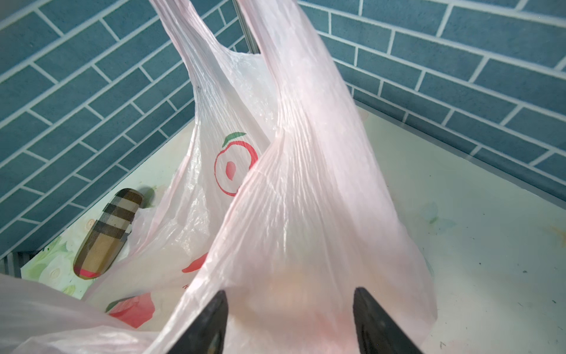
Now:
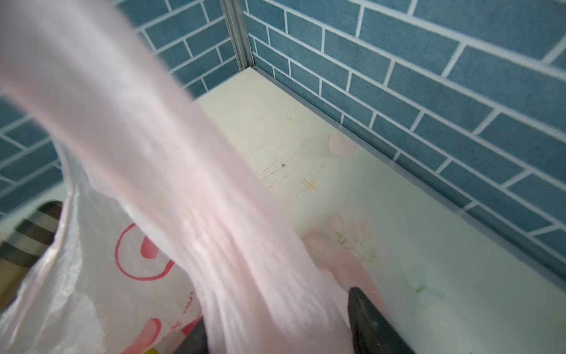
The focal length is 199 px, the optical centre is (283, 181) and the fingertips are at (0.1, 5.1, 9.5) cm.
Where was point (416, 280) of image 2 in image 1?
[429, 214]
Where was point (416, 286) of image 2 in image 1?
[429, 218]
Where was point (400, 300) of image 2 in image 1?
[416, 230]
